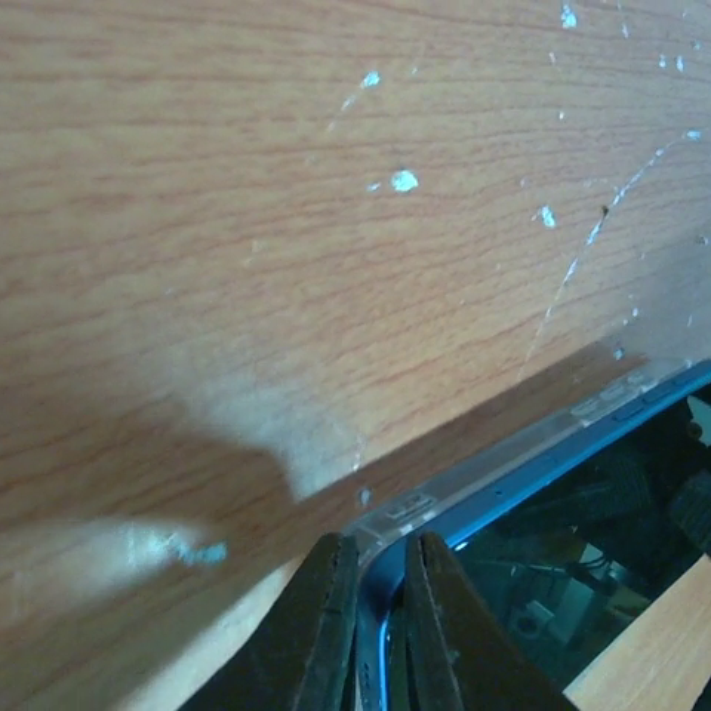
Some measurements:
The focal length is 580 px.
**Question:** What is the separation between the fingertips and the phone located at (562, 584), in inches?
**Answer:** My estimate: 3.0 in.

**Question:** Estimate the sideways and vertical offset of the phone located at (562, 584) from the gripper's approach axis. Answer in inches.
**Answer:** The gripper should go 1.9 in to the right and 1.7 in down.

